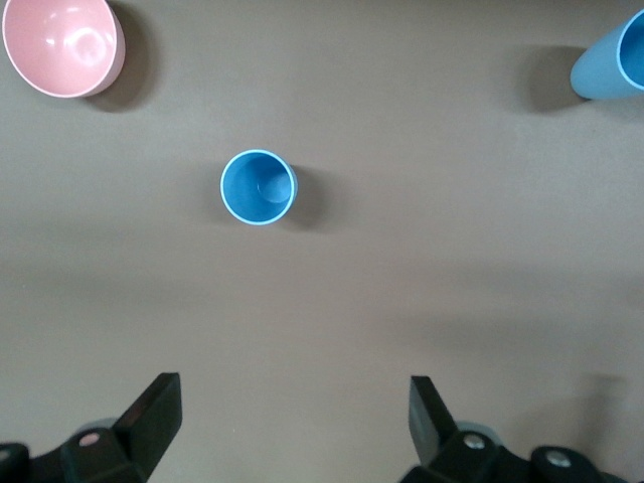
<question>How far back from the lens is the spot at x=224, y=245?
A) 91.9 centimeters B) 53.3 centimeters</question>
<answer>B</answer>
<question>Quick sanity check: the spot at x=159, y=152 more than 20 centimeters out from the camera?
A) No B) Yes</question>
<answer>B</answer>
<question>What is the depth value of the spot at x=209, y=267?
A) 31.0 centimeters B) 54.1 centimeters</question>
<answer>B</answer>
<question>need distance the spot at x=224, y=245 to the spot at x=209, y=267
A) 3.9 centimeters B) 2.6 centimeters</question>
<answer>A</answer>
